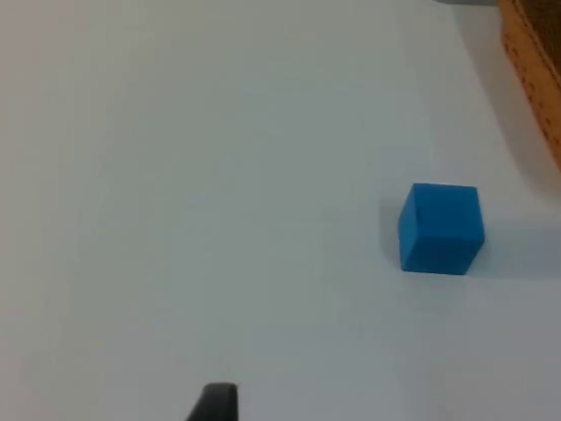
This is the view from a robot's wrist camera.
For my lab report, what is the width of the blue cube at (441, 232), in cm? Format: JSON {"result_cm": 6.9}
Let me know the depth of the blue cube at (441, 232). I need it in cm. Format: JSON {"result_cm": 44.9}
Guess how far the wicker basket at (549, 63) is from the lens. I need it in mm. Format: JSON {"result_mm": 536}
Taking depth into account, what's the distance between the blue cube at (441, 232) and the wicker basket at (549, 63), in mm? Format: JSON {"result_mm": 208}
